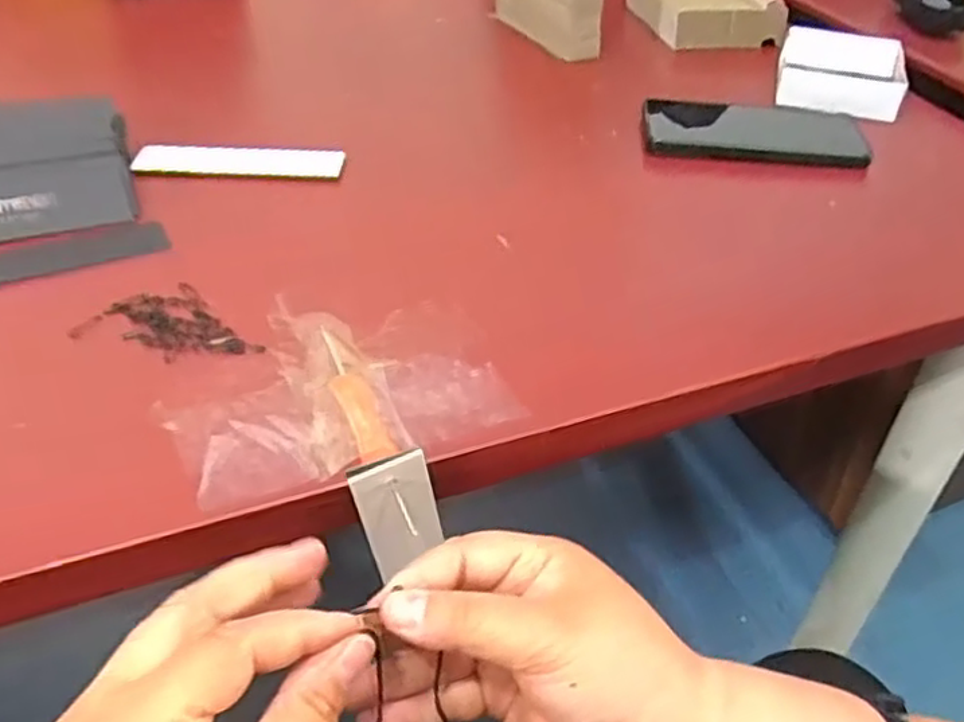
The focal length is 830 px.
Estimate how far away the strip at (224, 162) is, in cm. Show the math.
Opposite edges: (132, 159), (344, 165)
True size ≈ 13.7 cm
Size in the image = sqrt((344 - 132)^2 + (165 - 159)^2) = 212 px
Depth = focal length * true size / size in the image = 830 * 13.7 / 212 = 53.6 cm
